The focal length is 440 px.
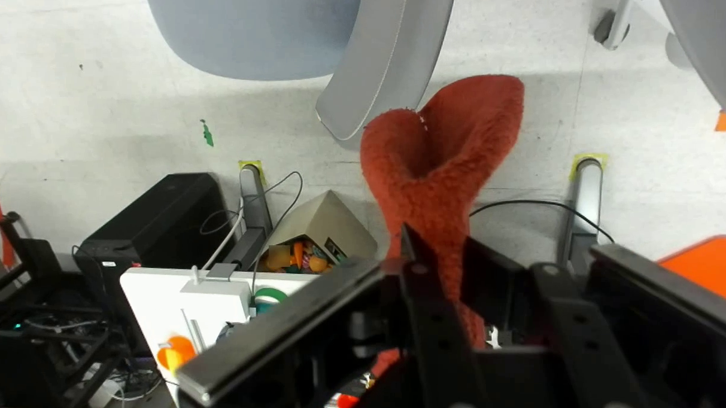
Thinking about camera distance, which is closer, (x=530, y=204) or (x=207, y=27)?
(x=207, y=27)

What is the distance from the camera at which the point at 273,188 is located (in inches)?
60.72

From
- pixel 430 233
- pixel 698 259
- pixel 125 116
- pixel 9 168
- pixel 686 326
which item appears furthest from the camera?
pixel 9 168

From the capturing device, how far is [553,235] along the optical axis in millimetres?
1402

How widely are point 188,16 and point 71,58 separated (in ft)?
2.887

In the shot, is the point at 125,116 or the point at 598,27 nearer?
the point at 598,27

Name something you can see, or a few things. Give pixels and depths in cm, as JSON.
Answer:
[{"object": "box", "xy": [337, 227], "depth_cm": 141.3}, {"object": "grey backrest", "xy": [391, 68], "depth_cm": 40.6}, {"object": "towel", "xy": [425, 197], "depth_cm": 15.4}]

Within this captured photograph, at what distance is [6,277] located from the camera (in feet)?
6.053

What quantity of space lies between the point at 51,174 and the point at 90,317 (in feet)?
1.985

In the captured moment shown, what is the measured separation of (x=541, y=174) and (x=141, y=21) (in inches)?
51.25

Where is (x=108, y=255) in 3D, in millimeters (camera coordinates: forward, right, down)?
(1179, -686, 138)

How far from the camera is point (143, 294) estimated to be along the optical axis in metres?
0.988

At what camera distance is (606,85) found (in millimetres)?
1175

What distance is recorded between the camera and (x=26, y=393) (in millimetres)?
1251

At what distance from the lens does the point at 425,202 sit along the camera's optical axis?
15.3 centimetres

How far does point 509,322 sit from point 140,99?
1606 millimetres

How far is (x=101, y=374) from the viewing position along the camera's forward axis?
4.567 feet

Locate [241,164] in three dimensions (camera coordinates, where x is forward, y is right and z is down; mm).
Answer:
(1521, -421, -138)
